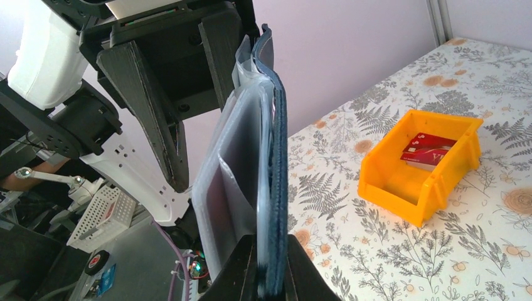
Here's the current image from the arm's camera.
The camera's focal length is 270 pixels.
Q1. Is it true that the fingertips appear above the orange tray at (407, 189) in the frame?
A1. no

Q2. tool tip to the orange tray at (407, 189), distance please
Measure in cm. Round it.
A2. 44 centimeters

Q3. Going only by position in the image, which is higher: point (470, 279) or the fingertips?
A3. the fingertips

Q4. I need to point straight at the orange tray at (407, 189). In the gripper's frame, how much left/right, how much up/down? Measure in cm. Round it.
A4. right 23 centimeters; down 19 centimeters

